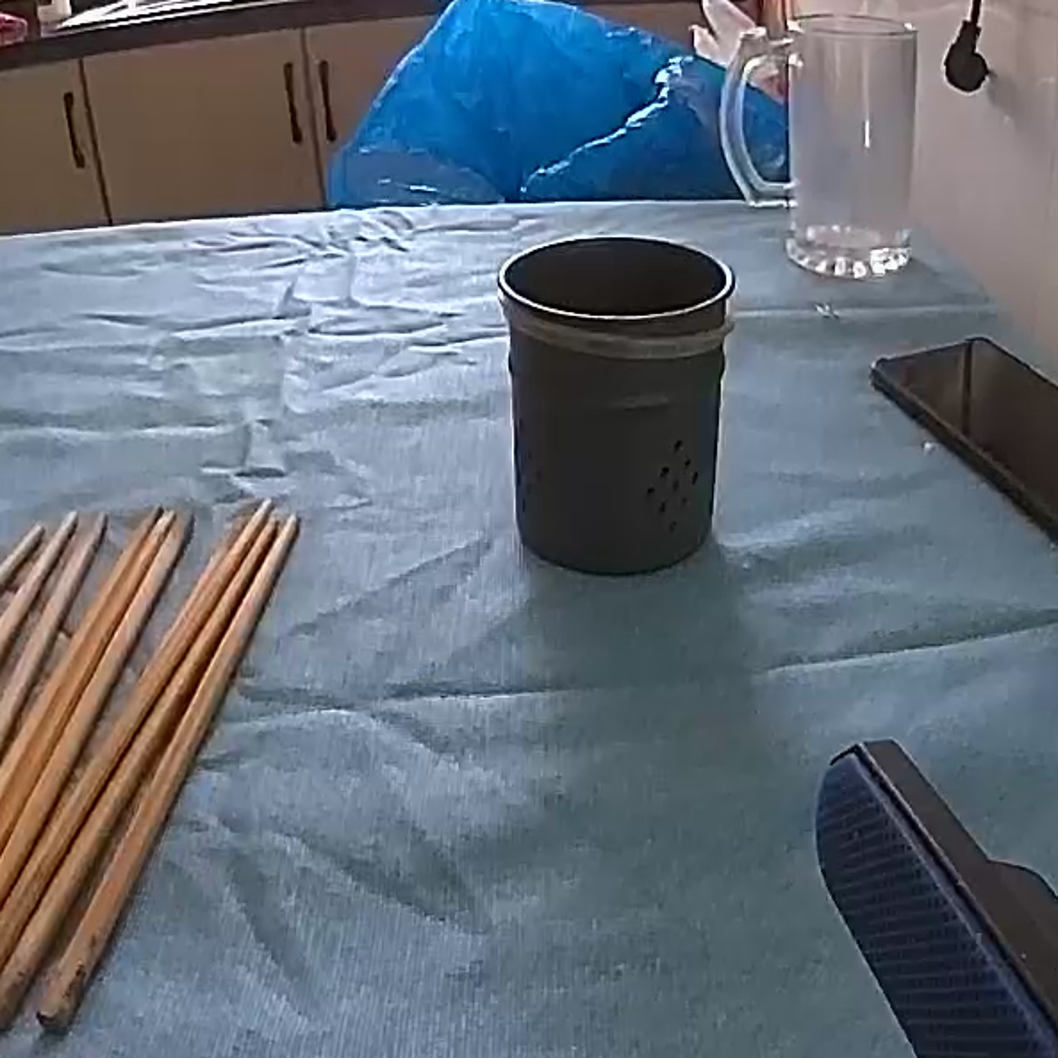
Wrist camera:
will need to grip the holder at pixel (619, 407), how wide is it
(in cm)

7.2 cm

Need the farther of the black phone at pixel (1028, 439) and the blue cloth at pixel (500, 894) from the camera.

the black phone

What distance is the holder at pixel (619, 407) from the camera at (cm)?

35.3 cm

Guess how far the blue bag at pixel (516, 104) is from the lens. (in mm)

993 mm

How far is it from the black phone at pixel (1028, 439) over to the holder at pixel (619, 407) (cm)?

21.3 cm

